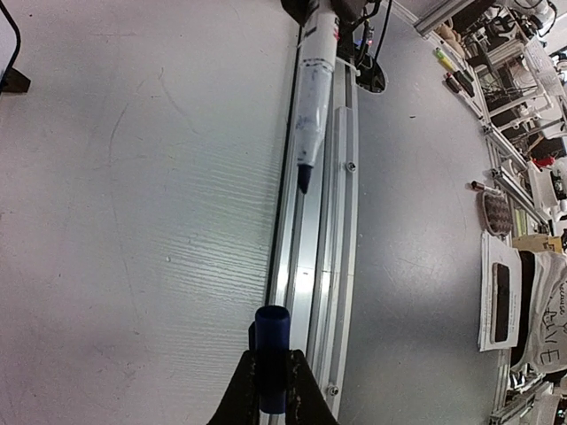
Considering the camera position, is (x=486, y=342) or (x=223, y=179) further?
(x=486, y=342)

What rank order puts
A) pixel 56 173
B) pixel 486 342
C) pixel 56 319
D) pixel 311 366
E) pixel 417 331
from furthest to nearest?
pixel 486 342 → pixel 417 331 → pixel 311 366 → pixel 56 173 → pixel 56 319

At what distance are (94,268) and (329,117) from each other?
11.77 inches

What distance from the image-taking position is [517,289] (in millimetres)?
487

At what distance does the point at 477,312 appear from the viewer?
0.42m

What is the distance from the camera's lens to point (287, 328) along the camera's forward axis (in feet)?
0.29

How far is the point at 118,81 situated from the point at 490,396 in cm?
77.2

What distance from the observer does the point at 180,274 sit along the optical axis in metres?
0.24

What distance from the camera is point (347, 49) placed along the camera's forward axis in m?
0.40

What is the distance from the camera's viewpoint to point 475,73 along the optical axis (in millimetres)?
728

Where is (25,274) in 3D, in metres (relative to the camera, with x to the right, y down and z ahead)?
(-0.200, 0.054, 0.179)

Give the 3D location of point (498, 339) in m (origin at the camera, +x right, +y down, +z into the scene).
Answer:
(0.417, 0.248, 0.421)

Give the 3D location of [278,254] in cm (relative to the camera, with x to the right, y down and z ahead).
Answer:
(0.3, 4.4, 27.8)

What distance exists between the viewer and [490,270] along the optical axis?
0.45 m

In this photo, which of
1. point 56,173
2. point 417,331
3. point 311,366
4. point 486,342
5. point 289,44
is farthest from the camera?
point 486,342

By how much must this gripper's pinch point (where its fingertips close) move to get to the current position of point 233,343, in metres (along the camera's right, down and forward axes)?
(-0.038, 0.068, 0.152)

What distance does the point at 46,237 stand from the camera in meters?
0.20

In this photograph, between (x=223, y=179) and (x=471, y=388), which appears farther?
(x=471, y=388)

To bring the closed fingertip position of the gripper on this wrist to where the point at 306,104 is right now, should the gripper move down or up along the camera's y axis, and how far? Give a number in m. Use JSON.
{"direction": "up", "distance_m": 0.078}

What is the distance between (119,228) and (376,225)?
27.3 centimetres

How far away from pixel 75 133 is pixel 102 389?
8.65 inches

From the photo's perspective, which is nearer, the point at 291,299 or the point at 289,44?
the point at 291,299

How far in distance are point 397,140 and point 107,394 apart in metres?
0.45

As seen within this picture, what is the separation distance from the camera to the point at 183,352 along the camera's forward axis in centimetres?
22.4

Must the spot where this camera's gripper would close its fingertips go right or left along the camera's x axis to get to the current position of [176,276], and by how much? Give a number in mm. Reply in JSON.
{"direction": "left", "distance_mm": 83}

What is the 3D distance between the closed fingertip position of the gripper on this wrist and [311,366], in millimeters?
198

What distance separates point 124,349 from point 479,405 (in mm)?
584
